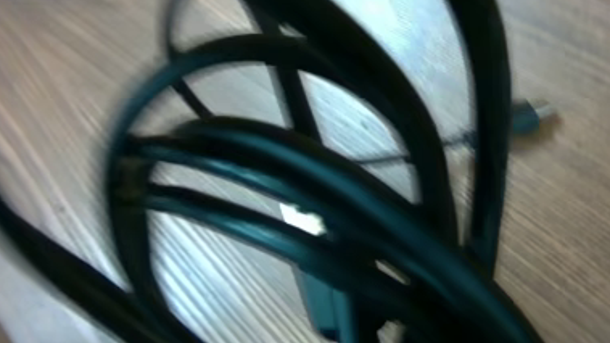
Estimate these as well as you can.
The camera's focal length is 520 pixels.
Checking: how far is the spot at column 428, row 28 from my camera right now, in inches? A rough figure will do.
~13 in
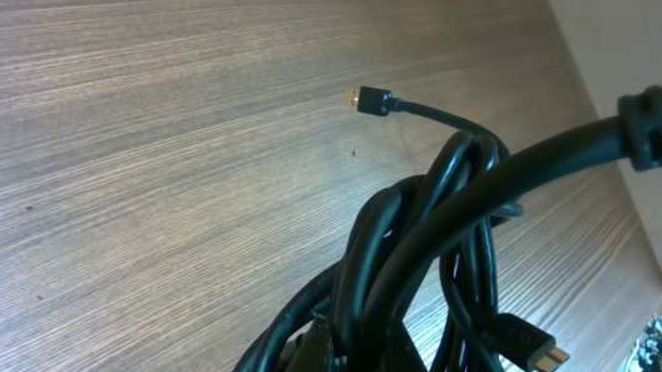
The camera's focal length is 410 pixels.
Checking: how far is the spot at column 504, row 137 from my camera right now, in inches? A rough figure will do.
~24 in
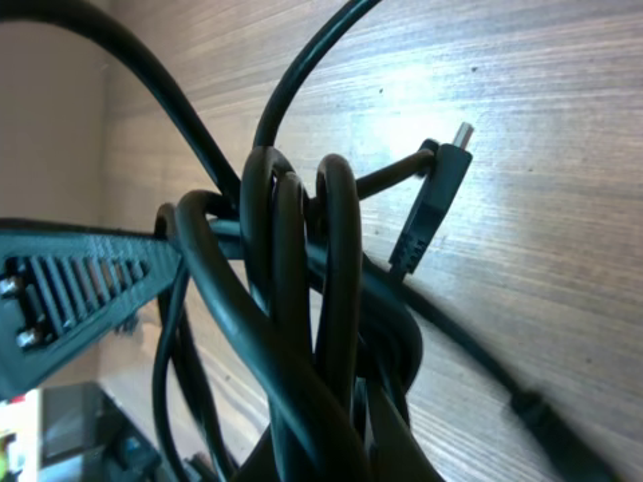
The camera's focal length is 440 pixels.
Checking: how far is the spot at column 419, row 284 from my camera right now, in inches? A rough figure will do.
~13 in
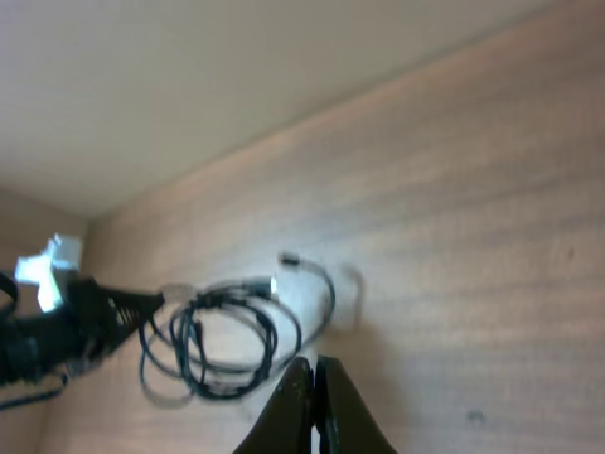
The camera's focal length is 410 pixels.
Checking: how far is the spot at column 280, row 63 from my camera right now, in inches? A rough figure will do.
~23 in
